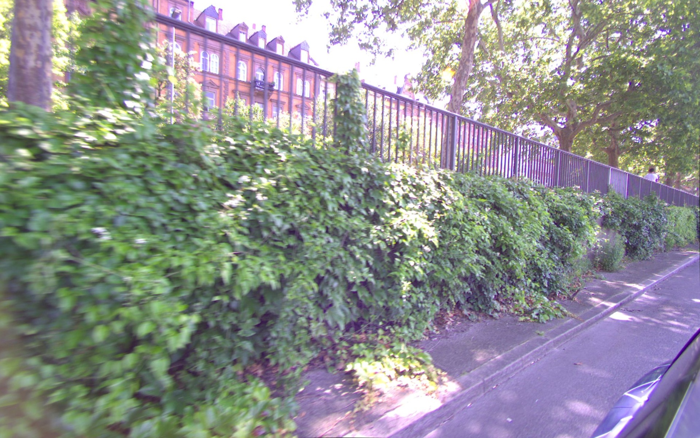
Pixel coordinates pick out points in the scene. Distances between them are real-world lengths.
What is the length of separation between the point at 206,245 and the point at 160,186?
434mm

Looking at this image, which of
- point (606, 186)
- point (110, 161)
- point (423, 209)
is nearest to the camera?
point (110, 161)

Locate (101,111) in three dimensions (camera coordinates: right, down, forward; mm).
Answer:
(-1399, -574, 2080)

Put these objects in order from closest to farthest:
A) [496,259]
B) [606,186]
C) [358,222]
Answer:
[358,222], [496,259], [606,186]

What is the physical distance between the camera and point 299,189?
2782mm

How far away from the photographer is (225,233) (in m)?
2.29

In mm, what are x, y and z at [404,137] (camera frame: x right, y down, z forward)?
(709, -894, 4364)

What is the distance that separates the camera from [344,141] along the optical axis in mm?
3601

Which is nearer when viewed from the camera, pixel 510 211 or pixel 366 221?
pixel 366 221

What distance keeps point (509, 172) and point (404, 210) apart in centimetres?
329

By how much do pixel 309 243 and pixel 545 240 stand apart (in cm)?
471

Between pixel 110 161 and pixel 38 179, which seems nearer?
pixel 38 179

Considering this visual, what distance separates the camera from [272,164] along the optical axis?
9.35 feet

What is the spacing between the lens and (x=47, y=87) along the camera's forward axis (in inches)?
77.4

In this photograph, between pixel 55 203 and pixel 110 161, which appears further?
pixel 110 161

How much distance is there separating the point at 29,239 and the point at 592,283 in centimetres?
835

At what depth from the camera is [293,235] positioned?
2801mm

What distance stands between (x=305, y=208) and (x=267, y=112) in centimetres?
95

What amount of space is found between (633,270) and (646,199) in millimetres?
4334

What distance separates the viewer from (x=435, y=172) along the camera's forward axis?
4.36 meters

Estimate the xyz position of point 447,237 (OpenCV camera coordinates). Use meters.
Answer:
(1.18, 0.25, 4.14)

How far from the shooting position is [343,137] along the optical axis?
12.0 feet

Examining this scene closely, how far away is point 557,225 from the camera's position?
236 inches
